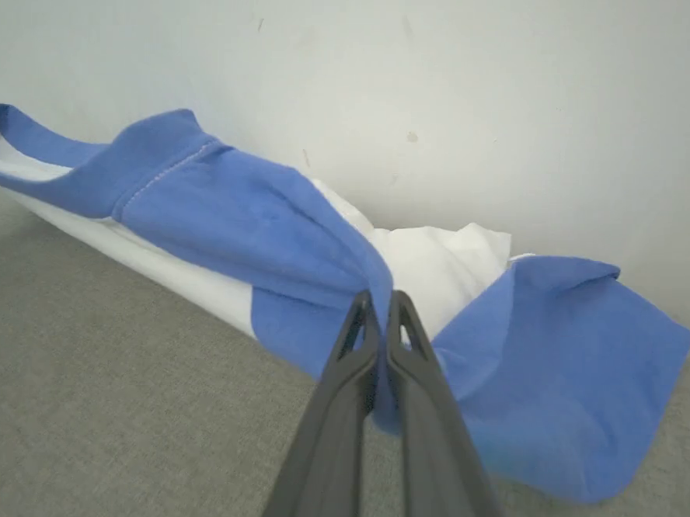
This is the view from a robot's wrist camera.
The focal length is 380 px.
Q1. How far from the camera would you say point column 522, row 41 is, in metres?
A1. 0.244

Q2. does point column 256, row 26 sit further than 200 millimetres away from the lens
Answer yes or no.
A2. yes

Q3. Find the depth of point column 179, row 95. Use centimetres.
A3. 42.3

